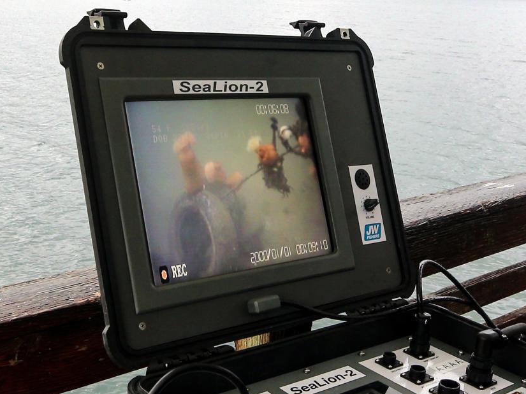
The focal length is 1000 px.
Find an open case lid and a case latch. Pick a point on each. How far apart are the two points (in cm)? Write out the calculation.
Open case lid: pixel (231, 180), depth ≈ 161.7 cm
Case latch: pixel (106, 19), depth ≈ 152.7 cm
Gap across the image ≈ 30.2 cm
Depth gap = 161.7 - 152.7 = 9.0 cm
Straight-line distance = √(gap across the image² + depth gap²) = √(30.2² + 9.0²) = 31.5 cm
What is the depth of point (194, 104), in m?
1.60
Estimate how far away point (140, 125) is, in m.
1.54
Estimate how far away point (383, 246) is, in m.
1.81
